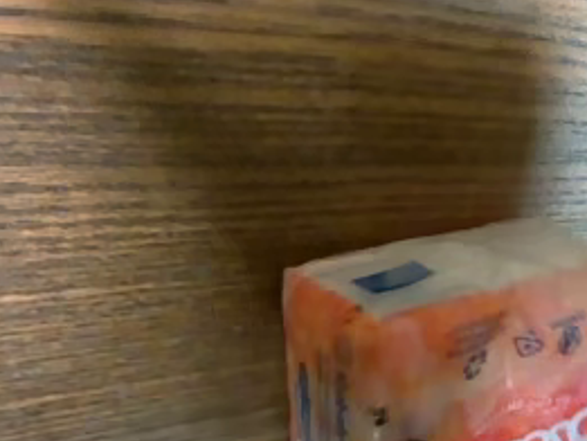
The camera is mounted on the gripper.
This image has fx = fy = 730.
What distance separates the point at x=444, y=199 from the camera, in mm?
It's about 122 mm away.
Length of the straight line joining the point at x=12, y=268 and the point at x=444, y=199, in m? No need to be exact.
I'd say 0.07 m.
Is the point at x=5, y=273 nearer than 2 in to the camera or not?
No
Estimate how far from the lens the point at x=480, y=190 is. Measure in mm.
I'd estimate 125 mm.
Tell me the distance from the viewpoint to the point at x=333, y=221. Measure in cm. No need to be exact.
Maybe 11 cm.
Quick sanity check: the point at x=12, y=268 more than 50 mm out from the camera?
Yes
